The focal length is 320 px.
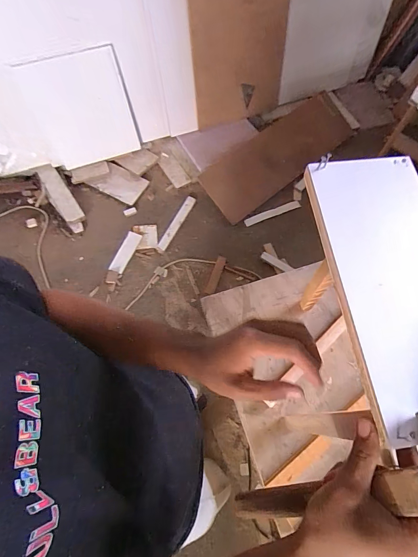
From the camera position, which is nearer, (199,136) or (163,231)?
(163,231)

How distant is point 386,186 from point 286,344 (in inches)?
9.41

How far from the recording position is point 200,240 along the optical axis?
5.614ft

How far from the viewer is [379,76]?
2.101m

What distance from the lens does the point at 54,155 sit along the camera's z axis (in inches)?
73.90

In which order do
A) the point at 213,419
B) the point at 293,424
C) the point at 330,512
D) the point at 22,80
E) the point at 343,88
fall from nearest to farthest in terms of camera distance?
1. the point at 330,512
2. the point at 293,424
3. the point at 213,419
4. the point at 22,80
5. the point at 343,88

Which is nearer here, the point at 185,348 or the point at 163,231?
the point at 185,348

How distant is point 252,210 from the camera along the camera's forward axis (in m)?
1.793

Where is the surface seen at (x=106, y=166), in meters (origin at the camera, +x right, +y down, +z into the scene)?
(-0.558, -0.613, 1.841)

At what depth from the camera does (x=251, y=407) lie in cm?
68.8

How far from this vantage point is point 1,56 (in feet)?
4.960

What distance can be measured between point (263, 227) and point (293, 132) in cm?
63.9

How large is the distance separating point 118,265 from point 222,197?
0.686 m

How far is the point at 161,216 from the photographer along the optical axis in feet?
5.705

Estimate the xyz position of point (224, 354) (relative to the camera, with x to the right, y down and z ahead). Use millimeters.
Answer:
(17, 80, 325)

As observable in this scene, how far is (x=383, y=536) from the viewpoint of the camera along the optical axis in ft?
0.715

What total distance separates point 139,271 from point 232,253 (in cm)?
49.0

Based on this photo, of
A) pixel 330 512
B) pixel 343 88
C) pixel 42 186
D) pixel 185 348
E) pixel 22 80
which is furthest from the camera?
pixel 343 88

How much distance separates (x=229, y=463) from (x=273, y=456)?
0.724 metres

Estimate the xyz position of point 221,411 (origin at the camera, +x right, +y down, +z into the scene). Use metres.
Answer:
(0.058, 0.600, 1.376)

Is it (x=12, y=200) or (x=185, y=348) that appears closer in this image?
(x=185, y=348)

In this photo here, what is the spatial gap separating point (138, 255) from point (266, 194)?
801 mm

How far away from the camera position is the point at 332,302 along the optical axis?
2.455 feet
